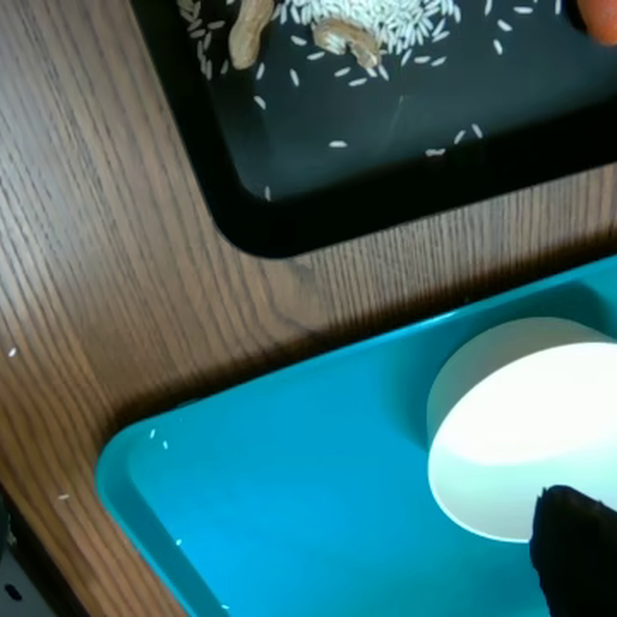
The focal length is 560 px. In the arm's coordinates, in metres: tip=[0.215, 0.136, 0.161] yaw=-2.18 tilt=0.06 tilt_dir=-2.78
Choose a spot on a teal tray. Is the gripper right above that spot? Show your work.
Teal tray: pixel (263, 485)
Spot straight below the gripper: (251, 213)
Gap right in the picture ≈ 0.005 m
Gap up in the picture ≈ -0.170 m
Picture right, in the arm's axes = (cos(yaw), sin(yaw)) = (cos(-2.18), sin(-2.18)) = (-0.572, -0.820)
Picture up, in the arm's axes = (-sin(yaw), cos(yaw)) = (0.820, -0.572)
Move = gap right · picture right + gap up · picture up = 0.005 · (-0.572, -0.820) + (-0.170) · (0.820, -0.572) = (-0.142, 0.093) m
Goal = tip + move = (0.215, 0.136) + (-0.142, 0.093) = (0.073, 0.229) m
Length of the move = √((-0.142)² + 0.093²) = 0.170 m
Lined up (within 0.02 m)? 0.170 ≥ 0.02, so no
